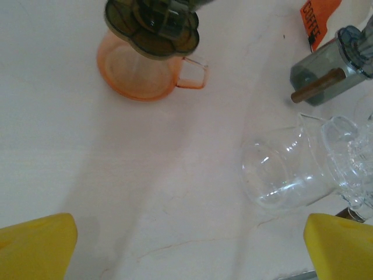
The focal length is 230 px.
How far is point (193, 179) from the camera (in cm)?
27.8
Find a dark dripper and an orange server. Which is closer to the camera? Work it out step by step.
Dark dripper: pixel (152, 24), depth ~ 19.6 cm
Orange server: pixel (140, 70), depth ~ 29.6 cm
Compare the depths: 19.6 < 29.6
Closer to the camera: dark dripper
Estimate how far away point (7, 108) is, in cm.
22.6
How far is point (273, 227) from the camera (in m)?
0.299
